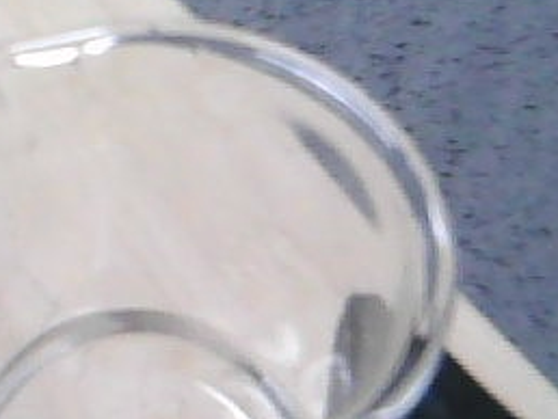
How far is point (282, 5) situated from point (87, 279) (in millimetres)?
164

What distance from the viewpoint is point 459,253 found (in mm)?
242

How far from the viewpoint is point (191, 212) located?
13.2cm

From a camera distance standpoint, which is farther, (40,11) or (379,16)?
(379,16)

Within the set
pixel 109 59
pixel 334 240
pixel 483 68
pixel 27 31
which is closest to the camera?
pixel 109 59

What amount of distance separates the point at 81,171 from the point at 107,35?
0.058ft

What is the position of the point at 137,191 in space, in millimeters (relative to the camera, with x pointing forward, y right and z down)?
(127, -17, -2)

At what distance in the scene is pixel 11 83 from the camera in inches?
4.12

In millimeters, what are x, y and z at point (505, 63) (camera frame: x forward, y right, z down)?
(280, 58, -38)

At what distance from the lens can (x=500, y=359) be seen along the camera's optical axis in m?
0.20

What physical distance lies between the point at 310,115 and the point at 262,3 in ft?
0.56

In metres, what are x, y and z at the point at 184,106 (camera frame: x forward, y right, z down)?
(0.116, -0.010, -0.011)

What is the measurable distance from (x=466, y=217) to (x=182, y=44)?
0.487 feet

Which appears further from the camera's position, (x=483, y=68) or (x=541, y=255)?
(x=483, y=68)

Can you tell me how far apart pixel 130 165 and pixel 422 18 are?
17.9cm

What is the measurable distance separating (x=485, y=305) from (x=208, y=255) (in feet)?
0.37

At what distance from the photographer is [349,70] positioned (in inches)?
10.64

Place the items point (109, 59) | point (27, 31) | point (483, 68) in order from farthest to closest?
point (483, 68) > point (27, 31) > point (109, 59)

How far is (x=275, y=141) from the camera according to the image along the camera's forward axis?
0.395 feet

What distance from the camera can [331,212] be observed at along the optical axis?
129mm

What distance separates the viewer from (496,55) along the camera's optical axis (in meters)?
0.28

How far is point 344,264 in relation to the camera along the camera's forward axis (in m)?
0.13

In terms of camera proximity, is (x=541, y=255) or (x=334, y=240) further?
(x=541, y=255)
